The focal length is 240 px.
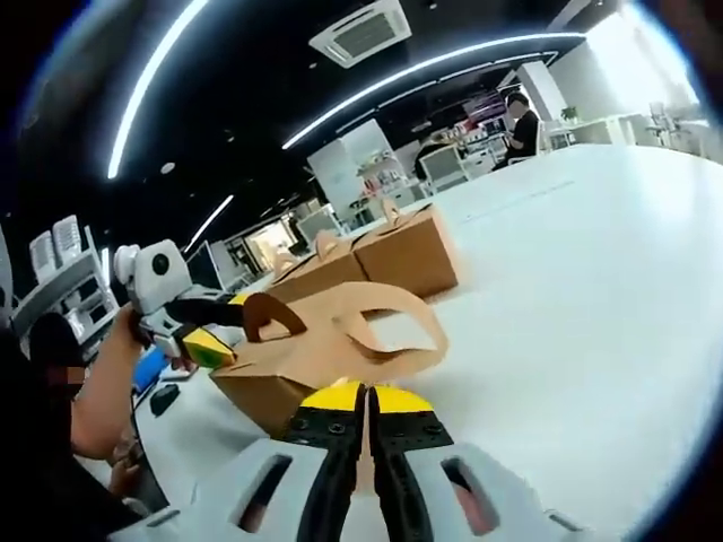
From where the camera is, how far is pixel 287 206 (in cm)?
479.8

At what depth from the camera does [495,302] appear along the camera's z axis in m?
0.193

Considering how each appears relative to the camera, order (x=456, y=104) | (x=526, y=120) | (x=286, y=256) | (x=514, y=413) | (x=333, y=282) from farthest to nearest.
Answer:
(x=456, y=104) > (x=526, y=120) > (x=286, y=256) > (x=333, y=282) > (x=514, y=413)

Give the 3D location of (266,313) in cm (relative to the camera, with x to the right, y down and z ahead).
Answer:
(-7.2, 3.0, 16.1)

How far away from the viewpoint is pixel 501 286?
20.8 centimetres

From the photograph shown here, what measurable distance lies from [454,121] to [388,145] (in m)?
2.233

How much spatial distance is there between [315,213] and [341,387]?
282.5 centimetres

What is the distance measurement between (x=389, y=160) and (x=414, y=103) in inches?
84.19

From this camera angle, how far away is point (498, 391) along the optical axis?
11.6 cm

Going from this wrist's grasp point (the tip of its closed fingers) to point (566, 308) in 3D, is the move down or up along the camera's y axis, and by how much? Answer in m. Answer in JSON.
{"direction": "up", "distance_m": 0.028}

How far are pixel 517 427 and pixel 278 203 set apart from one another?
5273mm

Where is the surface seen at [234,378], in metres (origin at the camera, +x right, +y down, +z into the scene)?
(-0.082, 0.067, 0.123)

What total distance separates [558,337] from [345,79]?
358.1cm

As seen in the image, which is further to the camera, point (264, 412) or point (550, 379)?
point (264, 412)

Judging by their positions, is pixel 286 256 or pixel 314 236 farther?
pixel 314 236

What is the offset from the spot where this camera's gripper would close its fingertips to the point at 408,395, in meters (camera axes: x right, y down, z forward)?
(0.007, -0.002, -0.035)

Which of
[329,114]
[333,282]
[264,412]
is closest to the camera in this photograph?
[264,412]

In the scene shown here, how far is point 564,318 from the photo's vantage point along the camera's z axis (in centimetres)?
12.7

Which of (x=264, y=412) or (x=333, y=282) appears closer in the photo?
(x=264, y=412)

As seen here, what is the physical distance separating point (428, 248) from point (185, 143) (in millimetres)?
3211

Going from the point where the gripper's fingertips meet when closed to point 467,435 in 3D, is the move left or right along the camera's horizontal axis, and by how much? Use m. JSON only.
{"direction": "right", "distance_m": 0.045}

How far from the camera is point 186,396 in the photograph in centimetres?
31.5

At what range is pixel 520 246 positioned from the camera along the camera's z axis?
25.0 centimetres

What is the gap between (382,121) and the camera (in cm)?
448.2

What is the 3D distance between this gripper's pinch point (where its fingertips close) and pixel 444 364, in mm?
61

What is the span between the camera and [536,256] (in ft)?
0.699

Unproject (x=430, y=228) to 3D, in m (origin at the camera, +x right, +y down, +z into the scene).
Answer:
(0.066, -0.045, 0.233)
